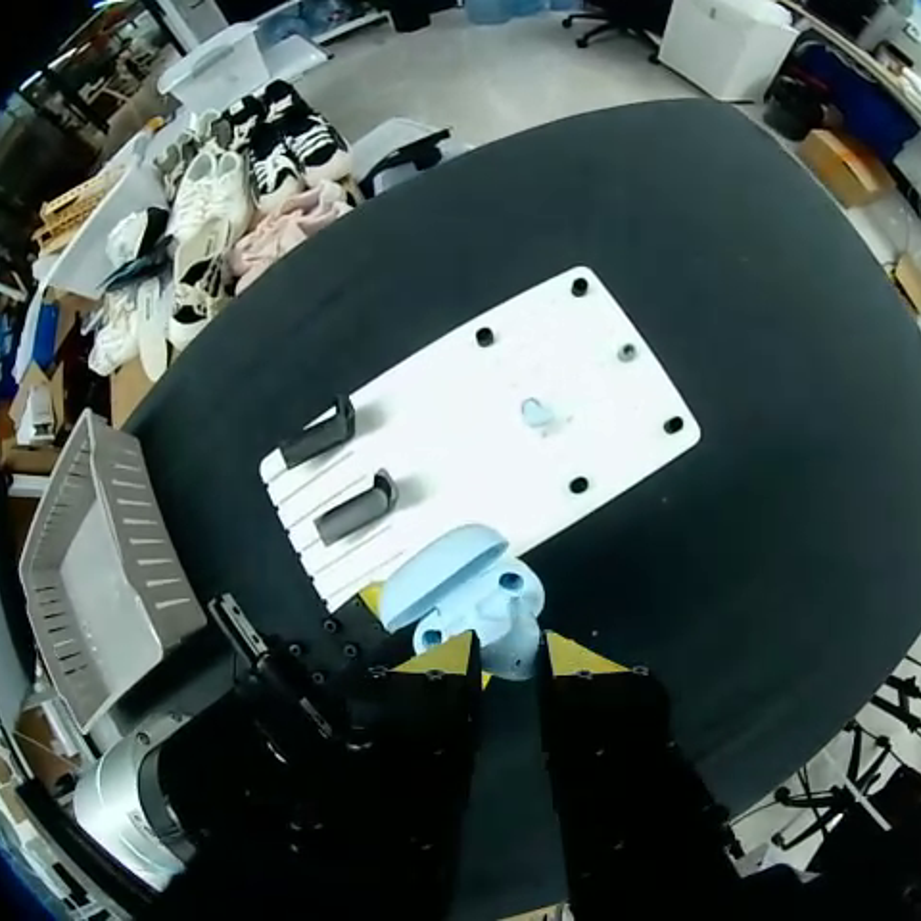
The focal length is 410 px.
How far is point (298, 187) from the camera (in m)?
0.526
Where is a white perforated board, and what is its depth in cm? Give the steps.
Location: (467, 403)
Edge pixels: (414, 356), (531, 545)
Size in pixels = √((531 - 414)² + (545 - 356)²) = 222 px
Real size ≈ 15.6 cm
Distance from the camera = focal length · real size / size in pixels = 410 · 15.6 / 222 = 28.8 cm
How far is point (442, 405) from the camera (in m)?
0.272
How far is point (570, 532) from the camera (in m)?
0.273
